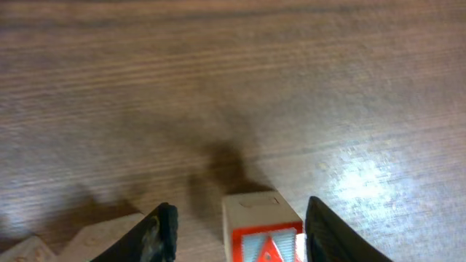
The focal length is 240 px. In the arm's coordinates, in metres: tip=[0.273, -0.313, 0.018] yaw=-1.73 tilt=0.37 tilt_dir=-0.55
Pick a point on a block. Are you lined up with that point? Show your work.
Block: pixel (263, 223)
Where the gripper would land: (229, 211)
Gap right in the image ≈ 0.012 m
Gap up in the image ≈ -0.002 m
Image right, in the arm's axes = (cos(yaw), sin(yaw)) = (cos(-1.73), sin(-1.73)) = (-0.159, -0.987)
Image up, in the arm's axes = (-sin(yaw), cos(yaw)) = (0.987, -0.159)
Move = gap right × image right + gap up × image up = 0.012 × (-0.159, -0.987) + (-0.002) × (0.987, -0.159) = (-0.004, -0.012) m
Target = tip + move = (0.273, -0.313) + (-0.004, -0.012) = (0.269, -0.325) m
Length of the move = √((-0.004)² + (-0.012)²) = 0.013 m
Lined up (within 0.02 m)? 0.013 < 0.02, so yes
